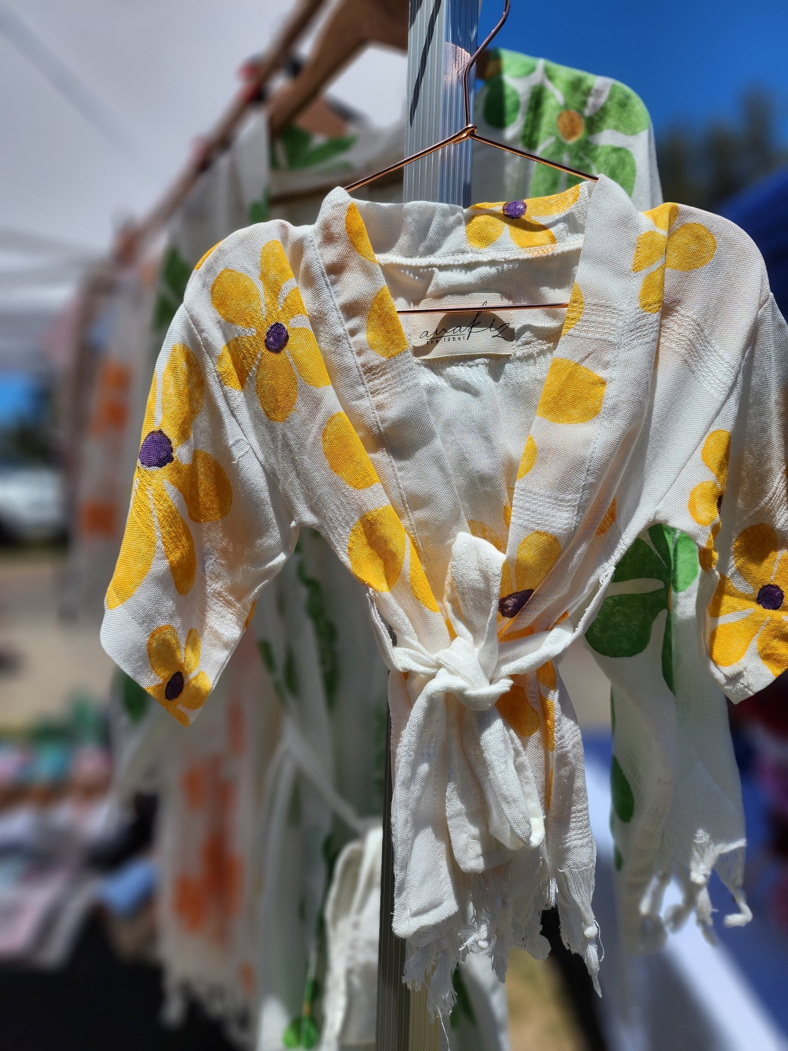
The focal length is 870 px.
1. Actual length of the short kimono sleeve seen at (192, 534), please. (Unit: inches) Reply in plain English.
8.8 inches, roughly.
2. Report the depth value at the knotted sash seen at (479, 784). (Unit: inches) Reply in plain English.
Close to 17.4 inches.
